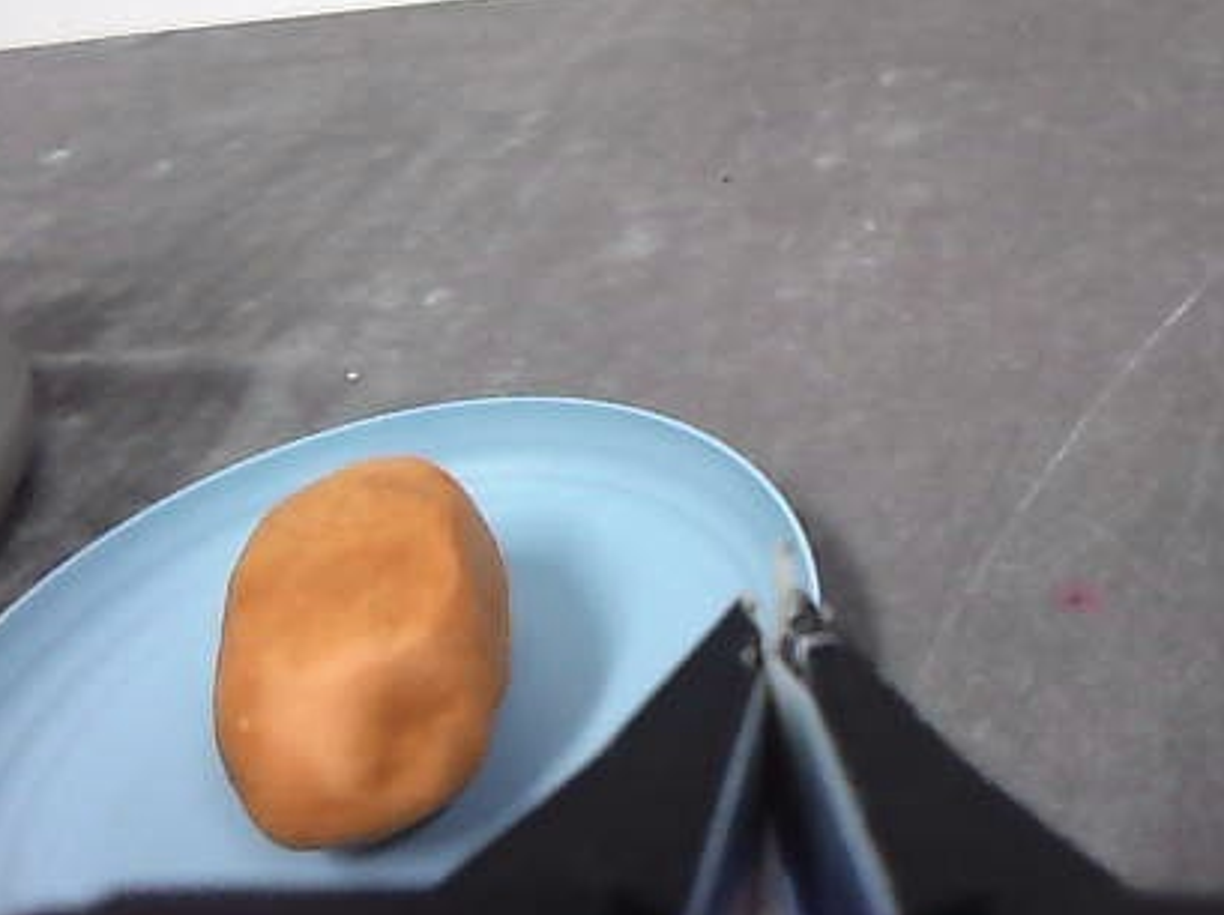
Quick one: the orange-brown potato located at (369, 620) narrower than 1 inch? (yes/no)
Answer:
No.
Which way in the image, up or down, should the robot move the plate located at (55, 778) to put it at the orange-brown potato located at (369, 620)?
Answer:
up
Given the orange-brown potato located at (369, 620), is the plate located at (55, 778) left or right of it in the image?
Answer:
left
